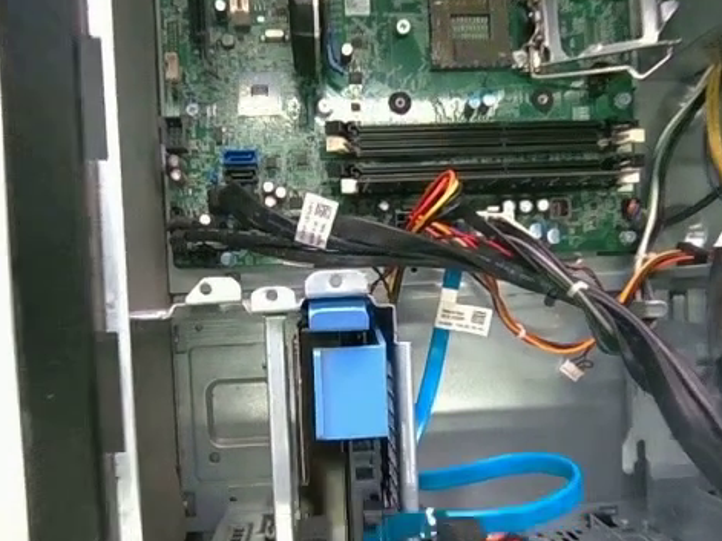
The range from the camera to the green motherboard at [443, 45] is 321 mm.
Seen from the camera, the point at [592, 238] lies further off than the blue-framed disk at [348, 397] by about 154 mm.
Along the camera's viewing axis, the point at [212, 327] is 317 mm out.
